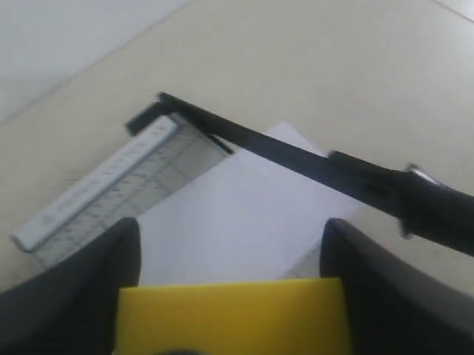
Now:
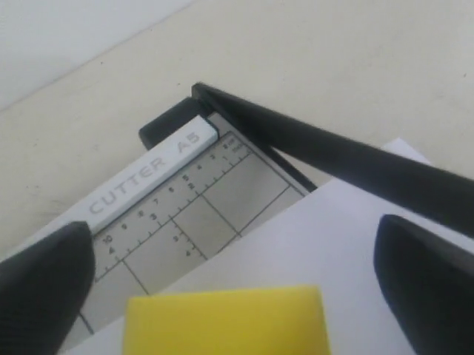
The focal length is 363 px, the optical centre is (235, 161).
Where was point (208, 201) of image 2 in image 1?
[174, 166]
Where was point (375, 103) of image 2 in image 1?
[281, 101]
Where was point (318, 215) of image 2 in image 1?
[238, 171]
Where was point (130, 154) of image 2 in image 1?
[120, 141]
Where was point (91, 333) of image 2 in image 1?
hidden
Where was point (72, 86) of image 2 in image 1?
[73, 94]
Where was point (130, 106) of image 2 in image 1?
[117, 108]
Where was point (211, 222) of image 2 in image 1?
[176, 178]
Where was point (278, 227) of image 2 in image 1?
[215, 178]
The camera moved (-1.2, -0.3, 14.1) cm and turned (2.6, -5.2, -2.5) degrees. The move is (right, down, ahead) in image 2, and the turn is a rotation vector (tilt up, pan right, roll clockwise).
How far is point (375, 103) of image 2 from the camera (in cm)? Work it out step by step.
In image 1: (281, 101)
Lens distortion: small
With the camera's turn undone = (281, 101) rotated by (-2.6, 5.2, 2.5) degrees = (317, 120)
Shift in x = 317 − 375 = -58 px
Pixels from centre = 317 − 235 = 82 px
Depth = (focal length × move right − pixels from centre × move ahead) ÷ shift = (363 × (-1.2) − 82 × 14.1) ÷ (-58) = (-435.6 − 1156.2) ÷ (-58) = -1591.8 ÷ (-58) = 27.4 cm
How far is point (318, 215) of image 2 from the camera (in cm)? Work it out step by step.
In image 1: (238, 171)
Lens distortion: small
With the camera's turn undone = (238, 171) rotated by (-2.6, 5.2, 2.5) degrees = (270, 188)
Shift in x = 270 − 318 = -48 px
Pixels from centre = 270 − 235 = 35 px
Depth = (focal length × move right − pixels from centre × move ahead) ÷ shift = (363 × (-1.2) − 35 × 14.1) ÷ (-48) = (-435.6 − 493.5) ÷ (-48) = -929.1 ÷ (-48) = 19.4 cm
